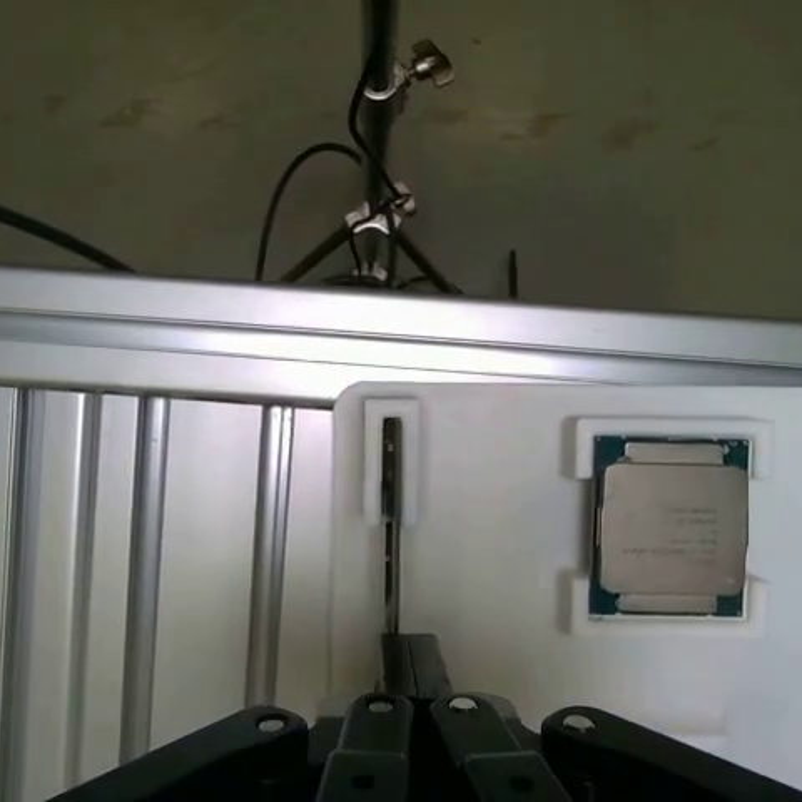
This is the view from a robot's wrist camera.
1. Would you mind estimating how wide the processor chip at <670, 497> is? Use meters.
0.043 meters
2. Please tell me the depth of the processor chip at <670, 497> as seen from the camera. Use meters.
0.188 meters
